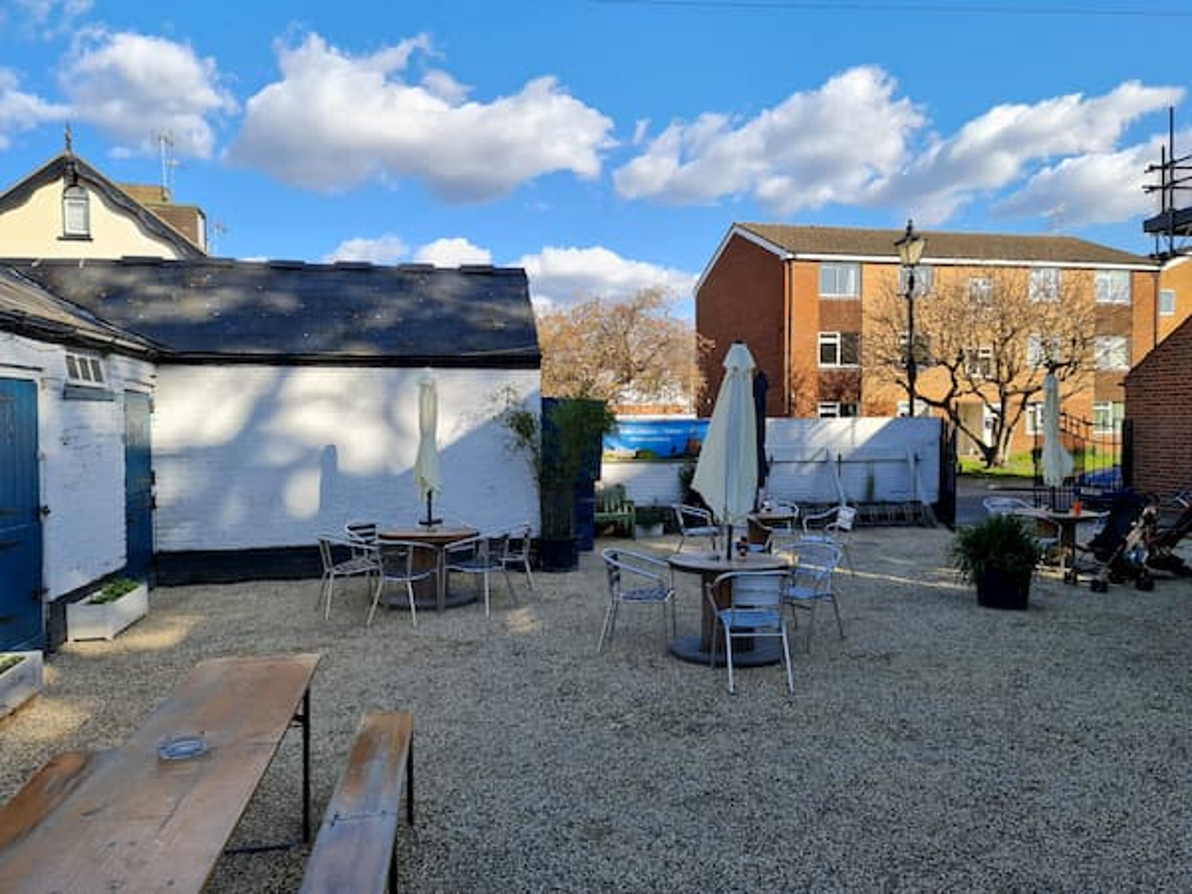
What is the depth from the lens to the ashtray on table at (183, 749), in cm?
271.1
